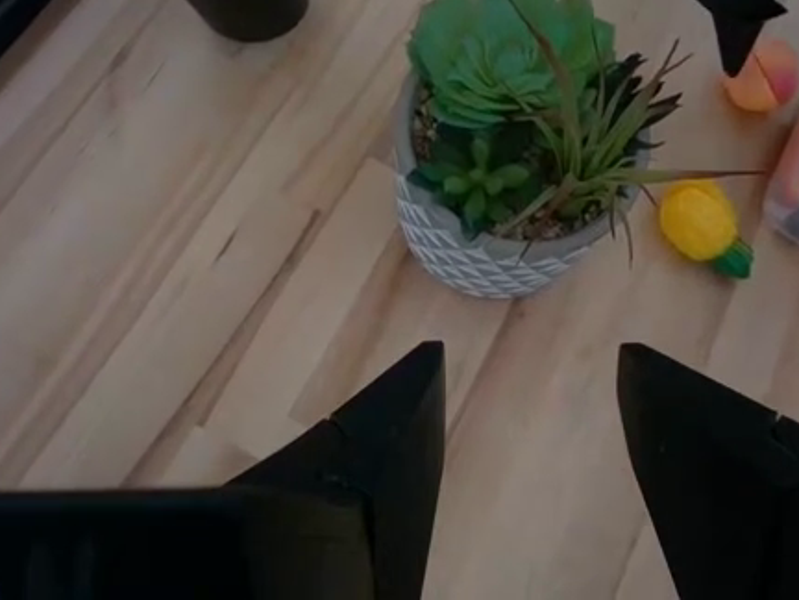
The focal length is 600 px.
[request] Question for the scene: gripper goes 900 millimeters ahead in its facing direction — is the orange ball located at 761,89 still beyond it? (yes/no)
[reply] No.
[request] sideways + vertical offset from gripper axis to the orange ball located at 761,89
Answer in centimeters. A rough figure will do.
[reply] 19 centimeters to the right, then 3 centimeters up.
